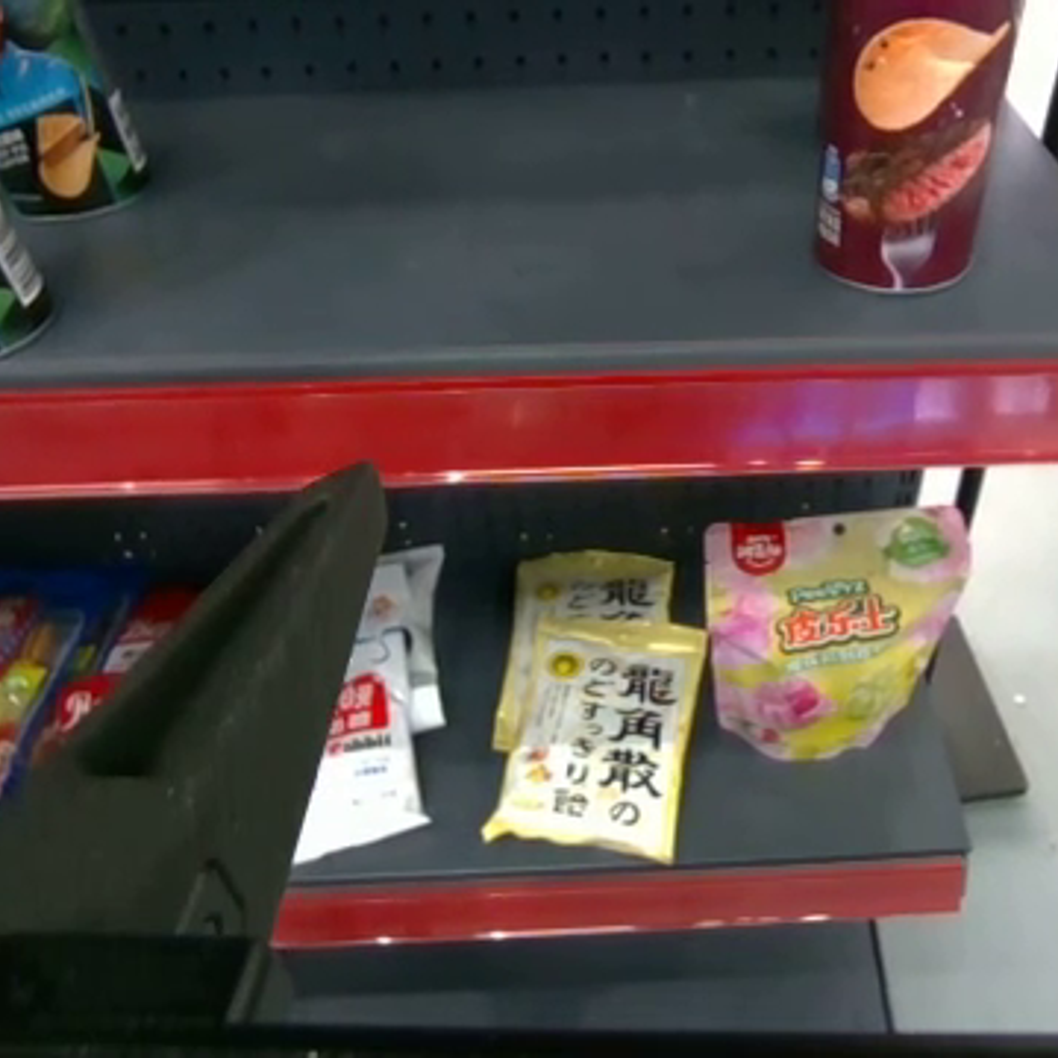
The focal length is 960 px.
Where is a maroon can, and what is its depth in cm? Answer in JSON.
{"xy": [909, 145], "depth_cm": 34.7}
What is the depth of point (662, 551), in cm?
85.9
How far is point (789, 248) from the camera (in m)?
0.419
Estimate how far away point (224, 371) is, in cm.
35.1
